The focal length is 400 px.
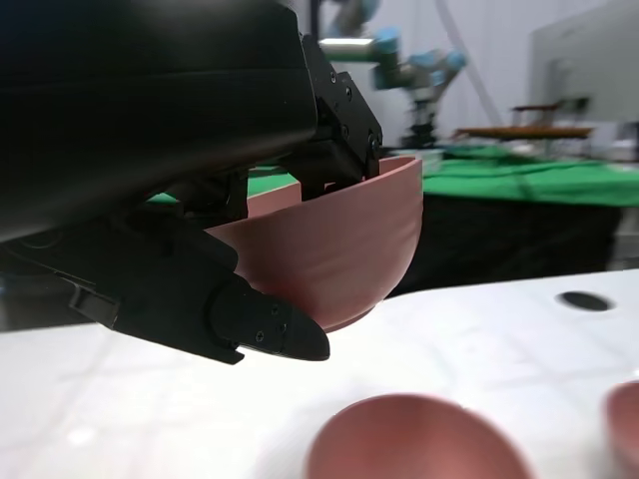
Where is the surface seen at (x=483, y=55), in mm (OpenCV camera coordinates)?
(685, -797, 1696)

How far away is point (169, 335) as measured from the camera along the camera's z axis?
86 millimetres

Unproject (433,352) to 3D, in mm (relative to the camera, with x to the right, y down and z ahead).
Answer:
(115, 119, 416)

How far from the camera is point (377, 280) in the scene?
14.2 cm

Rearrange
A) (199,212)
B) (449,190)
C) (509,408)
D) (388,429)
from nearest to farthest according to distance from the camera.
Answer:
(199,212) < (388,429) < (509,408) < (449,190)

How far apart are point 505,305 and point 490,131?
30.45 inches

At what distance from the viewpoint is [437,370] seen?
38.7 cm

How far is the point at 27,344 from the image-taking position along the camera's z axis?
1.517 ft

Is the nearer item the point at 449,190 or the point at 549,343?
the point at 549,343

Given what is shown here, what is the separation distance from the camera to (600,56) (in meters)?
1.21

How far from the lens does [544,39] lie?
4.653 ft

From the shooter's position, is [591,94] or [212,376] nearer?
[212,376]

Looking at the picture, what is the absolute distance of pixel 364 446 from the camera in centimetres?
25.0

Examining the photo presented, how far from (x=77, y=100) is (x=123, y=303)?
4.2 centimetres

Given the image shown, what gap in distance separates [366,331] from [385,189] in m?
0.36

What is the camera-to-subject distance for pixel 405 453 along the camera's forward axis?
250 mm

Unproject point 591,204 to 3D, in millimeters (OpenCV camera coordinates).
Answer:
(603, -80, 887)

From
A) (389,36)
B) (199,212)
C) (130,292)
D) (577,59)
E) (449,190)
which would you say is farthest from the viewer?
(577,59)

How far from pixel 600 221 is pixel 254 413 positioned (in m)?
0.91

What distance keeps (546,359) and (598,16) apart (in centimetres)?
130.3

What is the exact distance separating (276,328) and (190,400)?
0.969 ft

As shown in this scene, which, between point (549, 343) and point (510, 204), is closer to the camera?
point (549, 343)

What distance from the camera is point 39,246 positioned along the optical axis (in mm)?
66
